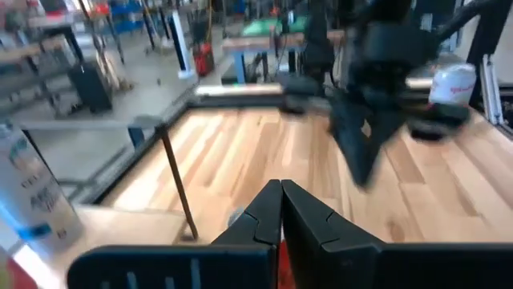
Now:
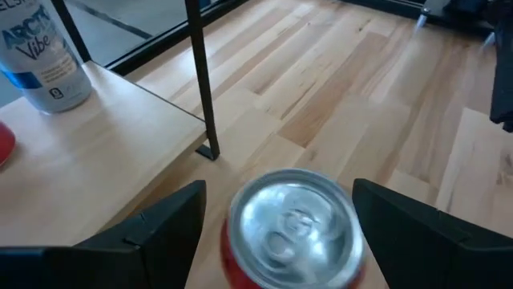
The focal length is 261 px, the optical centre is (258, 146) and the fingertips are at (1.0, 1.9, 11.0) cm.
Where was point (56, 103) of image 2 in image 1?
[60, 242]
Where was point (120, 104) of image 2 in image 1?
[110, 227]
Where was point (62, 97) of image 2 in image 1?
[66, 235]
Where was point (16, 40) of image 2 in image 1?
[38, 201]
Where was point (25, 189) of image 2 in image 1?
out of view
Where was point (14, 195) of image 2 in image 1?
out of view
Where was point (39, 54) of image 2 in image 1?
[53, 208]
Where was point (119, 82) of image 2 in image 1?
[102, 212]
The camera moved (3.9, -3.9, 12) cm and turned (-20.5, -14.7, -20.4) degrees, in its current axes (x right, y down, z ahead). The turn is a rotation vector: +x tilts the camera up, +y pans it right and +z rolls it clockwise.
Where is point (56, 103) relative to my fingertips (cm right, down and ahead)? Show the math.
Same point in image 1: (60, 242)
Lens distortion: small
Without the rotation = (60, 242) rotated by (20.5, 14.7, 20.4) degrees = (150, 88)
Disparity in x = 150 - 56 = 94 px
Pixels from centre = 150 - 258 = -108 px
Depth = (focal length * move right - pixels from centre * move ahead) / disparity = (261 * 3.9 - (-108) * 12) / 94 = (1017.9 - (-1296)) / 94 = 2313.9 / 94 = 24.6 cm
Right of the camera: about -19.3 cm
Down from the camera: about -4.2 cm
From the fingertips = (right, down, depth) - fingertips = (-19.3, -4.2, 24.6) - (1.0, 1.9, 11.0) = (-20.3, -6.1, 13.6) cm
Would closing now pinch that exact spot? no
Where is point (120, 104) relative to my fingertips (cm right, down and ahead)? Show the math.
Same point in image 1: (110, 227)
Lens distortion: small
Without the rotation = (110, 227) rotated by (20.5, 14.7, 20.4) degrees = (189, 91)
Disparity in x = 189 - 120 = 69 px
Pixels from centre = 189 - 258 = -69 px
Depth = (focal length * move right - pixels from centre * move ahead) / disparity = (261 * 3.9 - (-69) * 12) / 69 = (1017.9 - (-828)) / 69 = 1845.9 / 69 = 26.8 cm
Right of the camera: about -14.3 cm
Down from the camera: about -4.4 cm
From the fingertips = (right, down, depth) - fingertips = (-14.3, -4.4, 26.8) - (1.0, 1.9, 11.0) = (-15.3, -6.3, 15.8) cm
Would closing now pinch that exact spot? no
